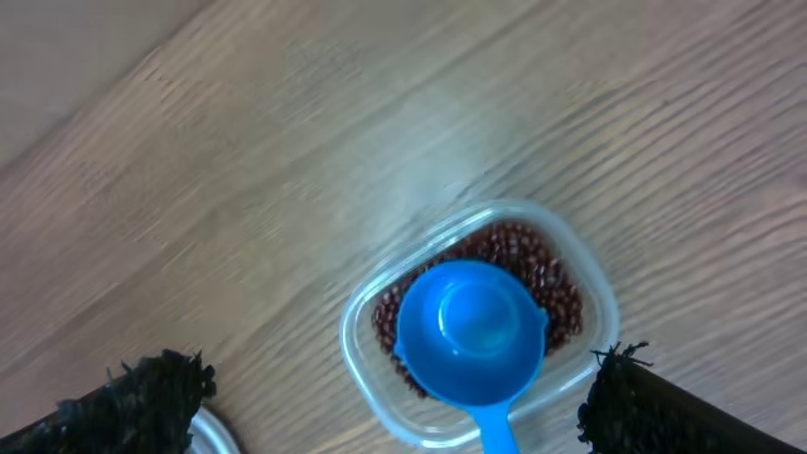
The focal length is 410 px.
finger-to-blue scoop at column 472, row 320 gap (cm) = 18.6
